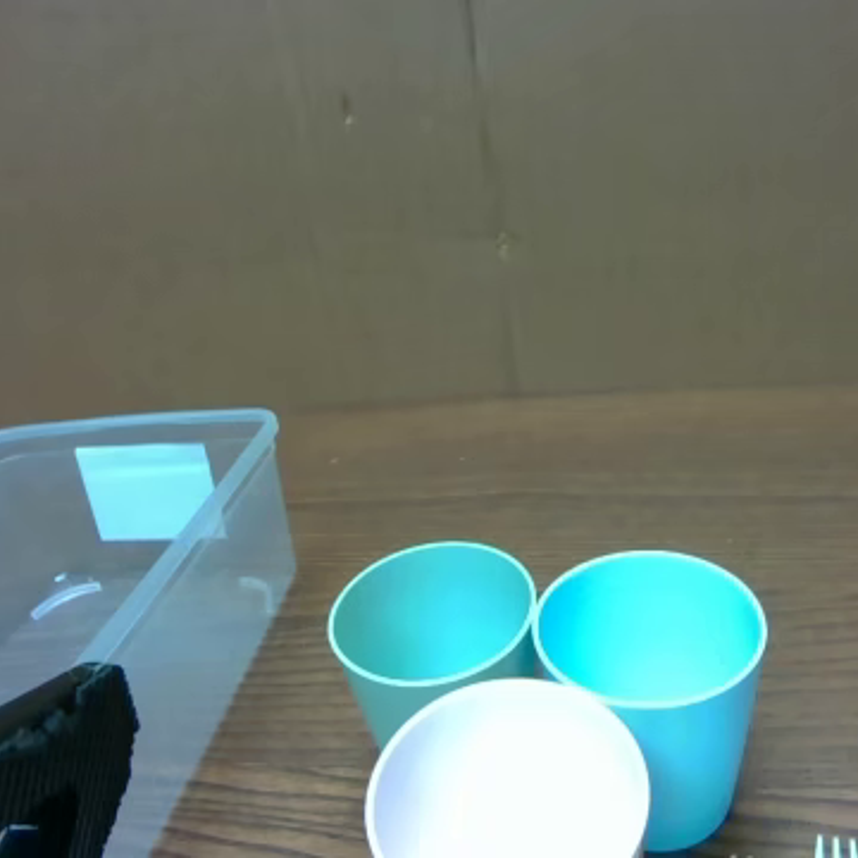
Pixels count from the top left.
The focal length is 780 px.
- Which sideways nudge to the white cup at [508, 771] is the risky one with the teal cup at [651, 632] nearby, left or right from the camera's view?
- Right
- Suppose a toss meant for the teal cup at [651, 632] hit the white cup at [508, 771] instead. Did it go wide to the left or right of the target, as seen by the camera?
- Left
- If objects were handed over in order from the top of the image to the bottom, which of the teal cup at [651, 632] or the white cup at [508, 771] would be handed over first?
- The teal cup
- Suppose the photo is turned upside down. Does the white cup at [508, 771] end up nearer the bottom than the teal cup at [651, 632]?
- No
